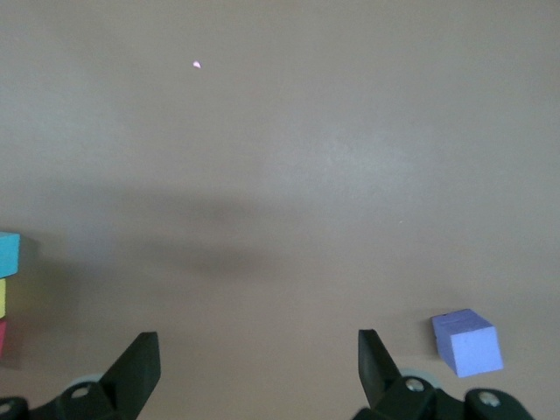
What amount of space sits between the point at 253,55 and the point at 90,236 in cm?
34.3

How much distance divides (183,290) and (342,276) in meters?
0.229

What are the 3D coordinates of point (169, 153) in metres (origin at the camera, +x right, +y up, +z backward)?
(-0.157, 0.080, -0.469)

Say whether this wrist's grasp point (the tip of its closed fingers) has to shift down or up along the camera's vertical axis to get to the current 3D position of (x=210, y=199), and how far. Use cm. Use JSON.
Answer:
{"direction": "up", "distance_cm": 7.6}

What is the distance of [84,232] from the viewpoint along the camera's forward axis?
48.3cm

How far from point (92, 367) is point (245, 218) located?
324 mm

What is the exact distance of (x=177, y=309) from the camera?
49.1 centimetres

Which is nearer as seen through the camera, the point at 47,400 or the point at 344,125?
the point at 344,125

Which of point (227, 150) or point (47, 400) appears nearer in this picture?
point (227, 150)

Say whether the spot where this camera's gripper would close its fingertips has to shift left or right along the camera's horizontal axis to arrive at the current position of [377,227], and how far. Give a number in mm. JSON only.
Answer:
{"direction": "right", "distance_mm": 144}

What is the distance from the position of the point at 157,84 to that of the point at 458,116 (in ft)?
1.351

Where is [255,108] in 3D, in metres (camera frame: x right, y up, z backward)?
(-0.037, 0.139, -0.461)

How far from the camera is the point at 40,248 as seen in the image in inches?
19.16

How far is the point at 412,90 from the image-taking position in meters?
0.454

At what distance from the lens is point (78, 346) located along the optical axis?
499 mm

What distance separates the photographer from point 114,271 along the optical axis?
48.8cm

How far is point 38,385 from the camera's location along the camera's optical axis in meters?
0.506

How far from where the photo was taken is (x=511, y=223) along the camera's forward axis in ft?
1.534

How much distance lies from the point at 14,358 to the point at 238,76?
1.739 feet

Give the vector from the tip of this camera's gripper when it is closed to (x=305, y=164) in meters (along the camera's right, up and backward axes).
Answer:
(0.043, 0.123, -0.303)

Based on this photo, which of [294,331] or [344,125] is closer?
[344,125]

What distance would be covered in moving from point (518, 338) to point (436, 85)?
1.242ft

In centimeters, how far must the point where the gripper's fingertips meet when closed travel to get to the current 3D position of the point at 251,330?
34.8

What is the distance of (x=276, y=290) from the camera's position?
1.591 ft

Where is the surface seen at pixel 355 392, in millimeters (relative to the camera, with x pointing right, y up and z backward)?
(109, -268, -497)
